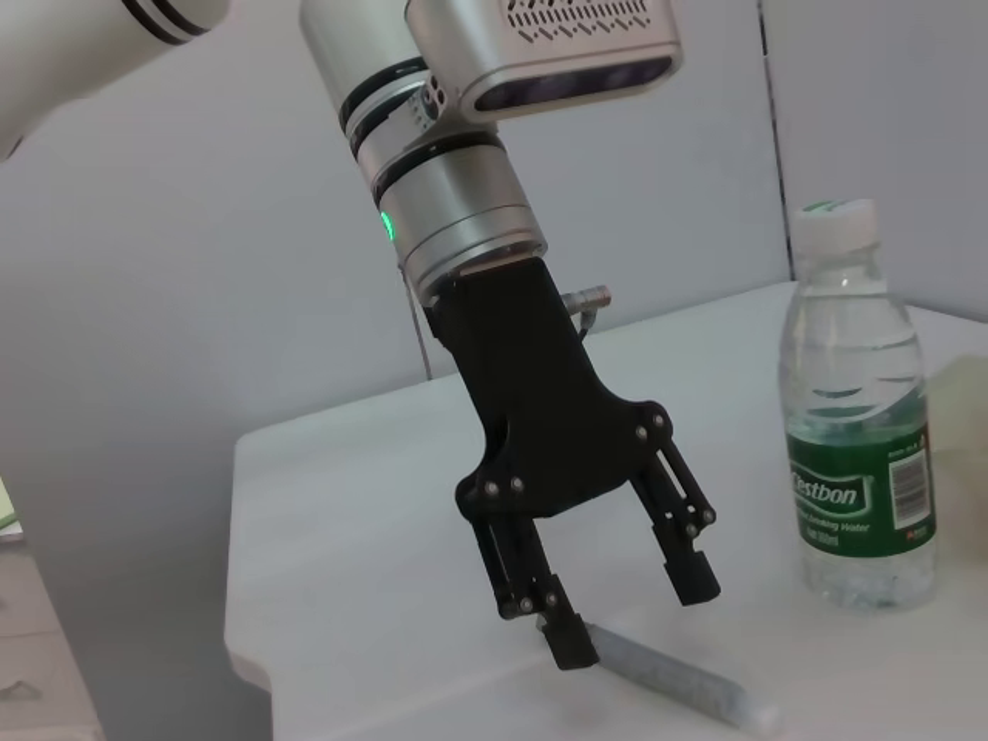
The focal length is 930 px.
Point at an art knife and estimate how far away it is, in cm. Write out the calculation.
Position in the image: (672, 673)
Edge pixels: (671, 699), (688, 662)
Span in the image = √((688 − 671)² + (699 − 662)²) = 41 px
Real span ≈ 1.6 cm
Distance from the camera = focal length × real span / span in the image = 930 × 1.6 / 41 = 36.3 cm
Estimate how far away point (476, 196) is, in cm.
34.0
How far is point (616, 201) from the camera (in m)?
0.934
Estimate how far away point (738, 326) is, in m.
0.880
